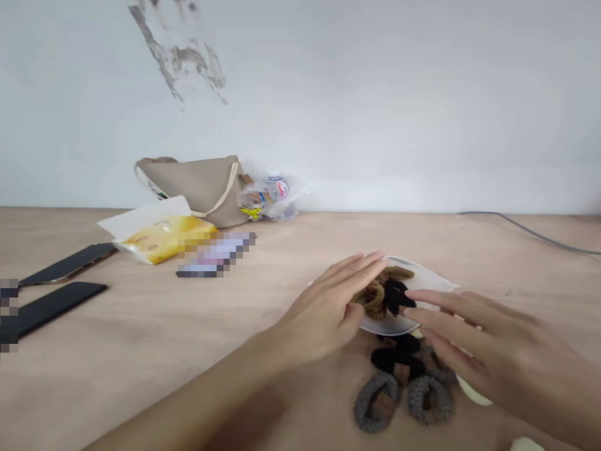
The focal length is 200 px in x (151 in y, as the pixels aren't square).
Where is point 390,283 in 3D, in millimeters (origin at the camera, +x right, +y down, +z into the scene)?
(102, 89, 209)

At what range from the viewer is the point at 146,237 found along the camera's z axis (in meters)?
0.480

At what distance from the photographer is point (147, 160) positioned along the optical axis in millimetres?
575

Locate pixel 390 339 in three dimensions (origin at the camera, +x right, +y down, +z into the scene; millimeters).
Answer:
(102, 172, 206)

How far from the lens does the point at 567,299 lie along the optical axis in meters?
0.196

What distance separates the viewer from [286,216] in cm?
59.7

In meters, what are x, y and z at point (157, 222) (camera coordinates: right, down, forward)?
(-0.297, -0.009, 0.512)

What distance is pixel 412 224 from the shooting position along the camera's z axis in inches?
17.35

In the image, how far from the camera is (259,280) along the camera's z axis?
14.34 inches

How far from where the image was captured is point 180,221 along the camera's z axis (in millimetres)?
523

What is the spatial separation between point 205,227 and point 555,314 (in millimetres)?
658

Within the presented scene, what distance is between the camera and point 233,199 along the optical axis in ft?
1.826

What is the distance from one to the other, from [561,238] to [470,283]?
13.47 inches

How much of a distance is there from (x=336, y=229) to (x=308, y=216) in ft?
0.495

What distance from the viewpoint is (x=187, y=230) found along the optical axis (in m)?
0.503

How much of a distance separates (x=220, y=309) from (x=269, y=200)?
1.184 feet
